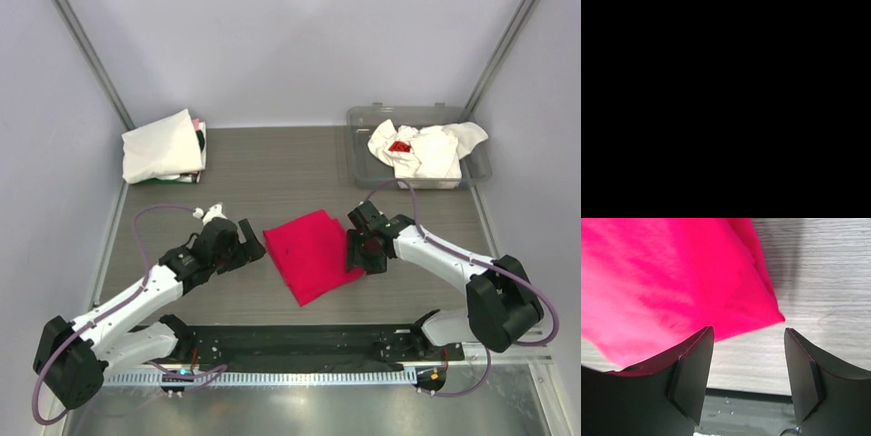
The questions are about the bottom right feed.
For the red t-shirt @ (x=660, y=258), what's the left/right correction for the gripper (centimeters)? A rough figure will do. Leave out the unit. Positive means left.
6

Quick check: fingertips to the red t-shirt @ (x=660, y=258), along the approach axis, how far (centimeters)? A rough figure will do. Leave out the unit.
3

